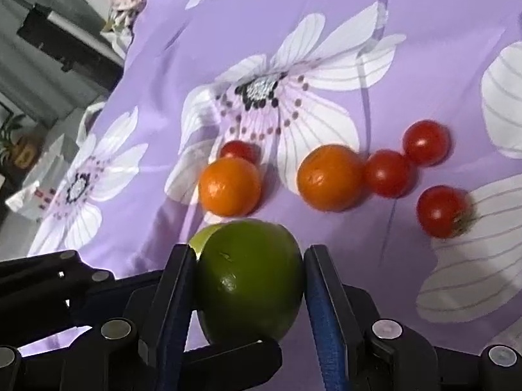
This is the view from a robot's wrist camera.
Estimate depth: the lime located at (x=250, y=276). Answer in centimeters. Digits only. 10.6
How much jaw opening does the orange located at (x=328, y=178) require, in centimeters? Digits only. 4.1
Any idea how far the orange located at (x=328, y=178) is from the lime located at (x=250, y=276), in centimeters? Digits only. 13.1
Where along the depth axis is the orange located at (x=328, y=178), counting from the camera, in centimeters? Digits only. 22.7
